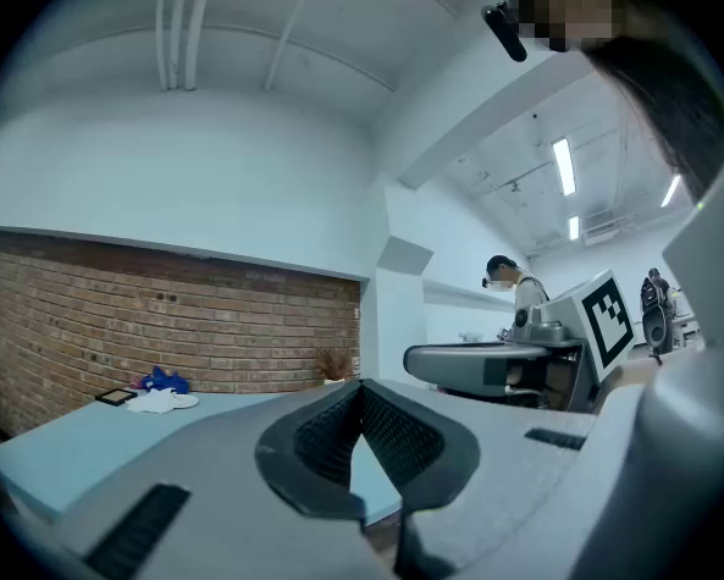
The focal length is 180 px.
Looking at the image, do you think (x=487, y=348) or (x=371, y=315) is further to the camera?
(x=371, y=315)

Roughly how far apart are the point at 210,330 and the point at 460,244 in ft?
7.715

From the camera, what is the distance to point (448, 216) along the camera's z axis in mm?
1964

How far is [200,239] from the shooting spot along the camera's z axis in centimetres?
68.1

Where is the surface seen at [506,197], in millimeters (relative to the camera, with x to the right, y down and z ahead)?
(2391, -1535, 2429)

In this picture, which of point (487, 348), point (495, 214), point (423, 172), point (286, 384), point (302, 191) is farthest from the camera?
point (495, 214)

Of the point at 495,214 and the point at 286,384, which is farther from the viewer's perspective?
the point at 495,214

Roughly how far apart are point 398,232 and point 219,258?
99.9 centimetres

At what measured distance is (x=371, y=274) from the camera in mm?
1151

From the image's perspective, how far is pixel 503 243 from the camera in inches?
121.03

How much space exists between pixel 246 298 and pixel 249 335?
0.192 meters

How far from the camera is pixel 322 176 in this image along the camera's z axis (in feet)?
3.791

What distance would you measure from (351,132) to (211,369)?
216.8 cm

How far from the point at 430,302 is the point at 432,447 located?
65.52 inches

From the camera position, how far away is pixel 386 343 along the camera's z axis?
3.427ft

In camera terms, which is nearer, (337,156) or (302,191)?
(302,191)

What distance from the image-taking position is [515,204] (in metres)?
2.519

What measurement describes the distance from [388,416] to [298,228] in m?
1.050

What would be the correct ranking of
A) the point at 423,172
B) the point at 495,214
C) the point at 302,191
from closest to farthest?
the point at 302,191 < the point at 423,172 < the point at 495,214

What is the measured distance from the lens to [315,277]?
43.51 inches

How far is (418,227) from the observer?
3.925 feet

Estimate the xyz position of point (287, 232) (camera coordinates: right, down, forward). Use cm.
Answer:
(-40.2, -31.3, 93.2)

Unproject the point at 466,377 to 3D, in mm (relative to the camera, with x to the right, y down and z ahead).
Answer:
(75, 63, 115)
